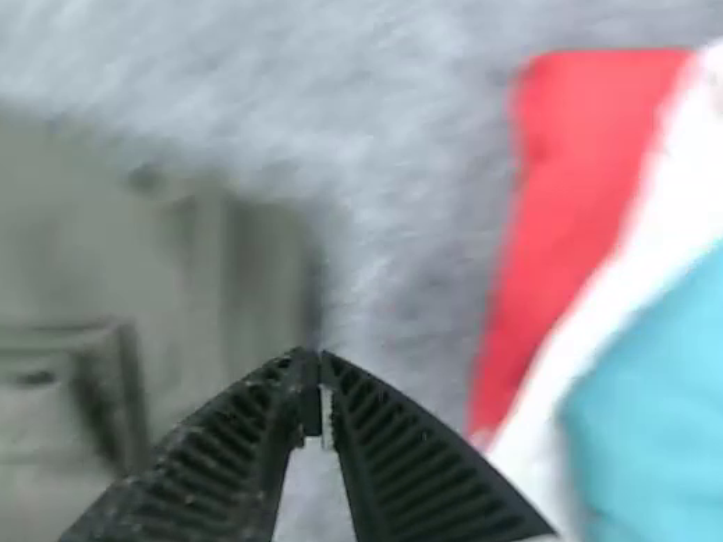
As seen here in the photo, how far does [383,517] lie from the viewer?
8.9cm

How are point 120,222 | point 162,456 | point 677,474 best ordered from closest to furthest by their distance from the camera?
point 162,456, point 677,474, point 120,222

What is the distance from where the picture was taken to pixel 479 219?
0.166 m

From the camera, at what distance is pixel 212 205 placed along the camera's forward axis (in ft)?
0.500

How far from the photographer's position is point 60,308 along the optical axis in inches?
5.88

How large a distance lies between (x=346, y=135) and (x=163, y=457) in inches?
3.55

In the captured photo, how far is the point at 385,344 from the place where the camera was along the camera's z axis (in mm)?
166

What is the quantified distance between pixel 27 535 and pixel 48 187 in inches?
3.23

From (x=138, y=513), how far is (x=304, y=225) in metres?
0.086

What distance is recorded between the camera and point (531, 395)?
145mm

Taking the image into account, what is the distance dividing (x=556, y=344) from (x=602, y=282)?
1.7 centimetres

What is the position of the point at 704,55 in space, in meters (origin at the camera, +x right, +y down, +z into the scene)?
(0.076, -0.048, 0.141)

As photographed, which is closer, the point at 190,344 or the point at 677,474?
the point at 677,474

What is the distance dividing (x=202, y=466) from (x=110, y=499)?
13 mm

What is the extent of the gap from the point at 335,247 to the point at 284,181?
2.0 centimetres

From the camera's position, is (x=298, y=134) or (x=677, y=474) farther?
(x=298, y=134)

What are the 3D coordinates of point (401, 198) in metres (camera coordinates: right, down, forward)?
(0.010, -0.018, 0.162)

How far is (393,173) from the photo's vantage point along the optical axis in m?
0.160

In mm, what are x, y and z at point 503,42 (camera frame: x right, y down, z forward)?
(36, -58, 161)

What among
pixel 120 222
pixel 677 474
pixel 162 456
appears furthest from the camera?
pixel 120 222

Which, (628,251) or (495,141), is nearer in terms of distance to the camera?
(628,251)

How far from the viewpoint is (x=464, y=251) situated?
0.167 m

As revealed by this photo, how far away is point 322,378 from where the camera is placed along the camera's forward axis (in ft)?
0.406
